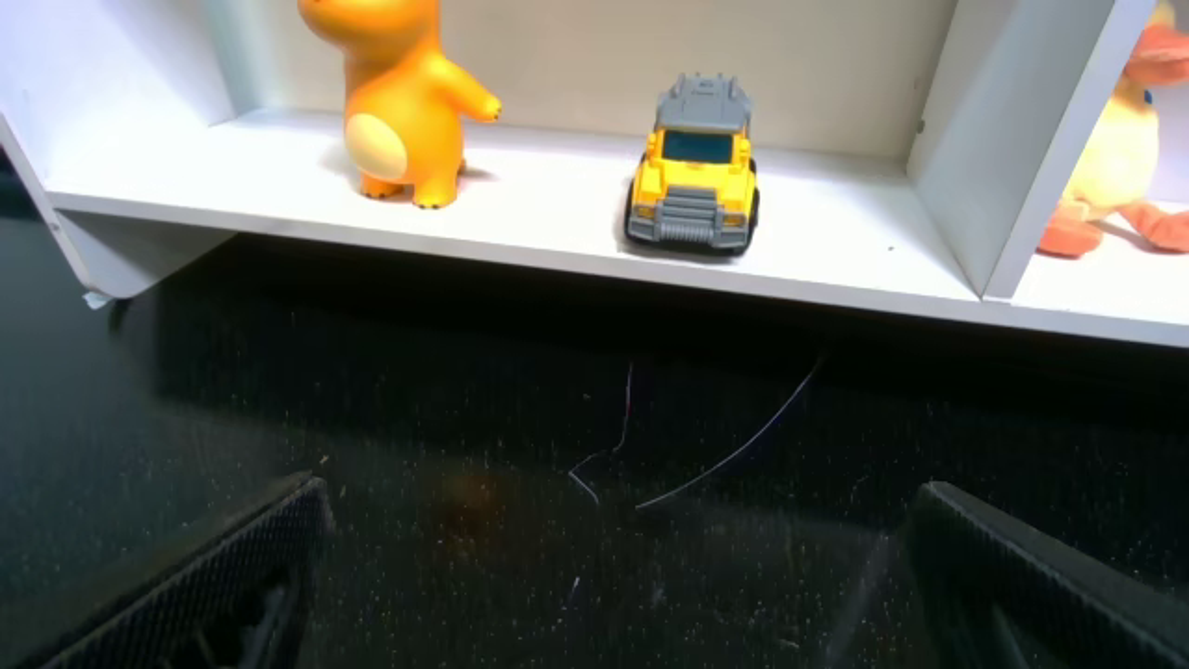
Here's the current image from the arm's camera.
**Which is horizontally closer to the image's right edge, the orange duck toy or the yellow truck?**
the yellow truck

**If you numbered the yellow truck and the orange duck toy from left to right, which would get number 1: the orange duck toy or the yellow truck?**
the orange duck toy

